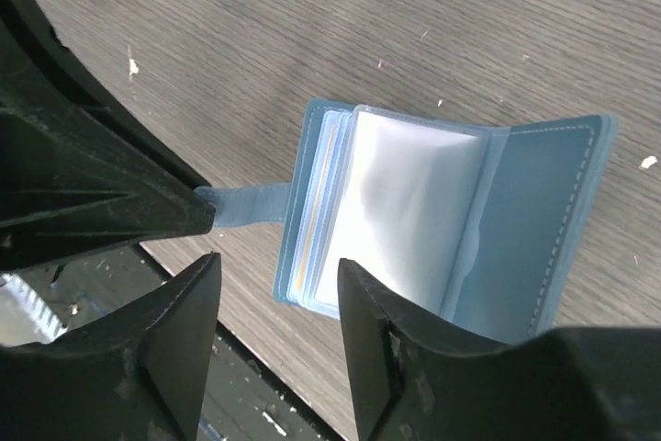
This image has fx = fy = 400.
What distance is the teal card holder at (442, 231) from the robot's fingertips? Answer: roughly 7.3 cm
